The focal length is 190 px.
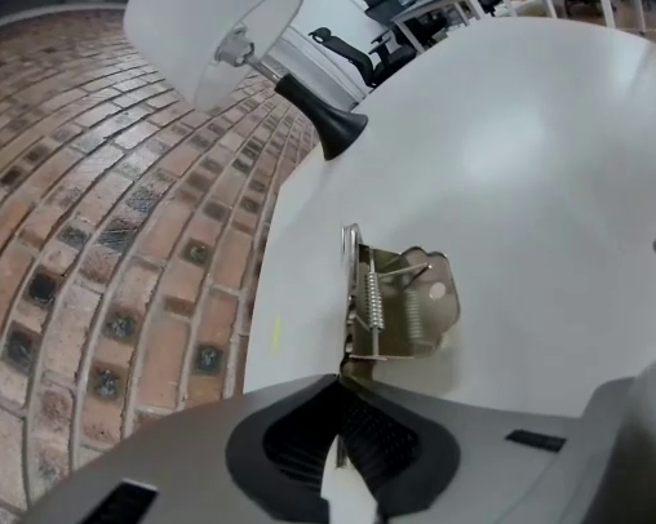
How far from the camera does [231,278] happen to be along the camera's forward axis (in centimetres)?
29.4

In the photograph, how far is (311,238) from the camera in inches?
9.28

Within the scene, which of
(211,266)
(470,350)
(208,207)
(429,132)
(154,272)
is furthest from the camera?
(208,207)

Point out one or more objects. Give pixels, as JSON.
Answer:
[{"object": "metal clip", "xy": [400, 296]}, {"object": "white-shaded lamp", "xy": [215, 25]}]

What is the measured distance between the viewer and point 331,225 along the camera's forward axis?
21.5 cm

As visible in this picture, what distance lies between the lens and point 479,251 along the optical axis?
92 millimetres

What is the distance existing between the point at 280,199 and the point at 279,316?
0.967 feet

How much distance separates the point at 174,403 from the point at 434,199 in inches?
12.91

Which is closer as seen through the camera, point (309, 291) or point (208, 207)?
point (309, 291)

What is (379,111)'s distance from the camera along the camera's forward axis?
0.824 ft

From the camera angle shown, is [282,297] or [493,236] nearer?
[493,236]

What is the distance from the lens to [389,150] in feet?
0.628

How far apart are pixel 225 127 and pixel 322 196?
1.564ft

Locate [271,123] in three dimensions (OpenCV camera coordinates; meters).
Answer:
(-0.227, -0.577, 0.707)

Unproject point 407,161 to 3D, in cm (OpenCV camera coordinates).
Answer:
(7.2, -9.3, 16.4)

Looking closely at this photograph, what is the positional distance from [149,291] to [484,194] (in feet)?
1.142

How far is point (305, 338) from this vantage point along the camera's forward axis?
16.8 centimetres

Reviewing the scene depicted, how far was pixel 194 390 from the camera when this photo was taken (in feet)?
0.587
